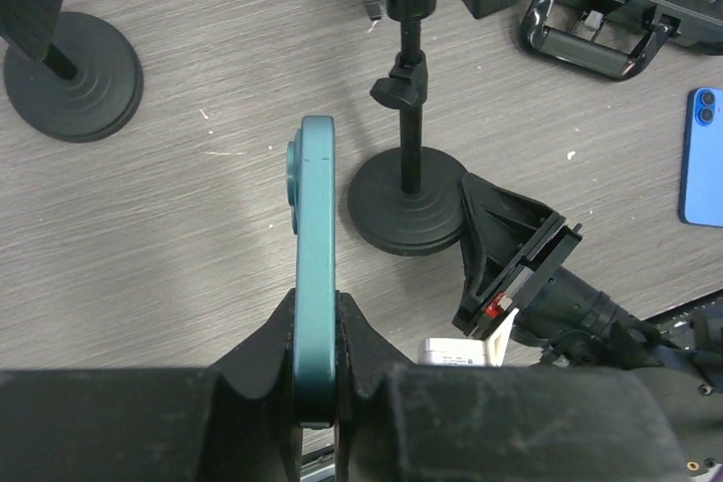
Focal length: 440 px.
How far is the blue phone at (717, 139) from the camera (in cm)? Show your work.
Actual span: about 14.6 cm
Endpoints: (710, 225), (722, 90)
Span in the image = sqrt((722 - 710)^2 + (225 - 90)^2) = 136 px
Depth = focal length * actual span / span in the image = 440 * 14.6 / 136 = 47.2 cm
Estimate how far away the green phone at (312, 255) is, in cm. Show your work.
Actual span: about 6.6 cm
Endpoints: (310, 115), (315, 428)
Span in the image = sqrt((315 - 310)^2 + (428 - 115)^2) = 313 px
Depth = focal length * actual span / span in the image = 440 * 6.6 / 313 = 9.3 cm
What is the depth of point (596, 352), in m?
0.290
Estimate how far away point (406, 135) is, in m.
0.313
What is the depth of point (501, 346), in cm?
28.3
